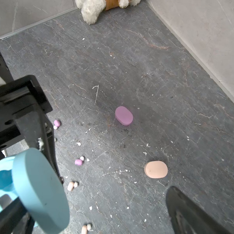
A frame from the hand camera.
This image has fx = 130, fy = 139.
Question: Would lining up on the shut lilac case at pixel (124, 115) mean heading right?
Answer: Yes.

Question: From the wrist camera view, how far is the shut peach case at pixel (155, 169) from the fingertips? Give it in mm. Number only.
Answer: 297

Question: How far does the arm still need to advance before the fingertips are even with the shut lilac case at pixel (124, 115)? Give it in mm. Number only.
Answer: 292

